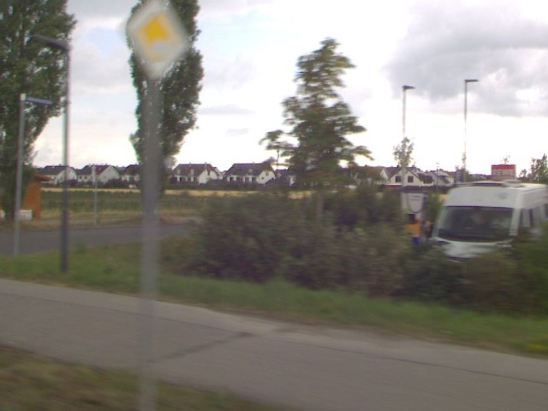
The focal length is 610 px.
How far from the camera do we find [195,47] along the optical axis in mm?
4274

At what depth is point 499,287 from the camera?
981cm

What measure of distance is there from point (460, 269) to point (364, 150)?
3.86 m

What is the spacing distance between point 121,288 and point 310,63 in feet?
20.5

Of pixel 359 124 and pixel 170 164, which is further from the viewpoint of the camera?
pixel 170 164

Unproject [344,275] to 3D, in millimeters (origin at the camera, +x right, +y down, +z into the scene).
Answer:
(1459, 1371, 12642)

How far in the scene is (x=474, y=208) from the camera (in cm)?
1482

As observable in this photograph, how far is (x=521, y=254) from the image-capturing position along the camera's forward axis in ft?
36.7

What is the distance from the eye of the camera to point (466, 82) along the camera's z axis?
34.2 metres

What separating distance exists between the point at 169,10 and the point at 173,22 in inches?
3.3

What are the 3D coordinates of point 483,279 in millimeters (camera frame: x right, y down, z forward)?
(3603, 1229, 10418)

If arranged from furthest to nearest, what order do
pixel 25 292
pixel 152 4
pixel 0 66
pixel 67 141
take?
pixel 0 66
pixel 67 141
pixel 25 292
pixel 152 4

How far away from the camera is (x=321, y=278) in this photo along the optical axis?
1200 centimetres

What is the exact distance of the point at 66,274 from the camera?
11033mm

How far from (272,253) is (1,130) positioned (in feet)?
55.6

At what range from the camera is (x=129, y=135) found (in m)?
30.3

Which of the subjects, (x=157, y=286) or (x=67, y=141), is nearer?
(x=157, y=286)

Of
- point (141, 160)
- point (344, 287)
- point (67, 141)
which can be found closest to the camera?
point (67, 141)

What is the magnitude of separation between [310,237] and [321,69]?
11.8 ft

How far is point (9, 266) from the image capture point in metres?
11.9

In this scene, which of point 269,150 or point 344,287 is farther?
point 269,150

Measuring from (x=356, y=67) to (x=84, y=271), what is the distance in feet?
23.8

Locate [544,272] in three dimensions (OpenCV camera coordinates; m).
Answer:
(3.94, 0.94, 8.76)
